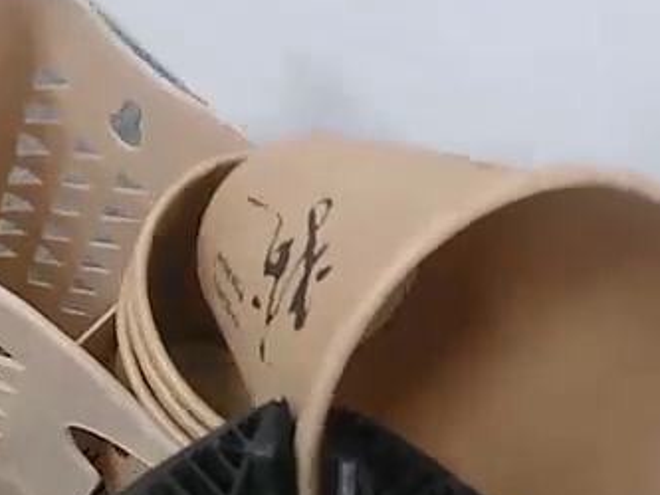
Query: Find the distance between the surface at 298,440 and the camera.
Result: I'd estimate 12.3 cm.
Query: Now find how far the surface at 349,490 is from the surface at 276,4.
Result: About 31.0 cm apart.
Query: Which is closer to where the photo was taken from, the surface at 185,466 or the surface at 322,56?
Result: I'd say the surface at 185,466.
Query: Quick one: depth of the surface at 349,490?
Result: That's 11.4 cm.
